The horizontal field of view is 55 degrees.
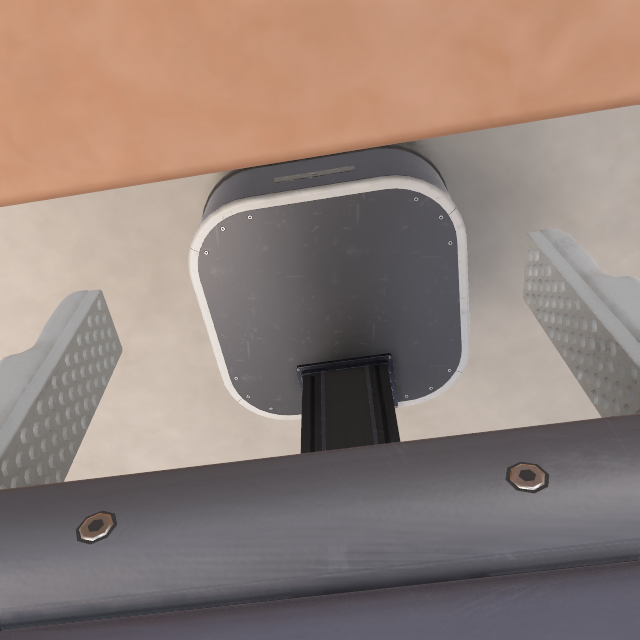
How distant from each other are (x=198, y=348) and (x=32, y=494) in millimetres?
1388

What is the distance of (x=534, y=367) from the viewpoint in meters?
1.48

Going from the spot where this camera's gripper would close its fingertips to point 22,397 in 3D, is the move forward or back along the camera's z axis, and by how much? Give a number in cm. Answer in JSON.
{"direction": "back", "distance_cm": 4.3}

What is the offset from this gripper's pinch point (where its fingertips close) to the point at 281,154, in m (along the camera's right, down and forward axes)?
(-0.020, -0.083, 0.169)

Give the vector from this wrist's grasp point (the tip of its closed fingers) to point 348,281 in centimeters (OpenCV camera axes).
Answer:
(5.1, -6.0, 89.6)

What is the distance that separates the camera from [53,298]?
1364 millimetres

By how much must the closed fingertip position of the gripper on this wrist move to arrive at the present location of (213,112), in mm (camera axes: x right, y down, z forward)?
(-55, -102, 155)

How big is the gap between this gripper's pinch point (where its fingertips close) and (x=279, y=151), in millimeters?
188

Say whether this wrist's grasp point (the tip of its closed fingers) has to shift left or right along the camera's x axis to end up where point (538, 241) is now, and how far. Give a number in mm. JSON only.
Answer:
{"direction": "right", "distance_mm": 55}

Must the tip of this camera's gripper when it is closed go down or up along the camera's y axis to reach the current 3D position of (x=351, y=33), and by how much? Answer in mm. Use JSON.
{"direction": "up", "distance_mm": 134}

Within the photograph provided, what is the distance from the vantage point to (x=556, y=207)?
125.7cm

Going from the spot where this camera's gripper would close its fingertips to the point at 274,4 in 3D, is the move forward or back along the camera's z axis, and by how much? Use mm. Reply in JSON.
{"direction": "forward", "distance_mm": 128}

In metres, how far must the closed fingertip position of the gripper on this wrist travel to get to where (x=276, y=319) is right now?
0.94

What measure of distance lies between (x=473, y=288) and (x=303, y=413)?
1.751 ft

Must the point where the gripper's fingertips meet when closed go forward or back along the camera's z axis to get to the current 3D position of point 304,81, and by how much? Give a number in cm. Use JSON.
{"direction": "forward", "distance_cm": 14.7}

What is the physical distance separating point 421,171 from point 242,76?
757 mm

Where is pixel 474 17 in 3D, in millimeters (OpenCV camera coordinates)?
(75, -147, 296)

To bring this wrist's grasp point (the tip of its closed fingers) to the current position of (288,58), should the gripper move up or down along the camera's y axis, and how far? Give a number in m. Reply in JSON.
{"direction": "up", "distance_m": 0.124}

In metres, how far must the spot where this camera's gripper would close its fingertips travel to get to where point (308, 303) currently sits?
0.92

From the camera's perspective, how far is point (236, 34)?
299mm
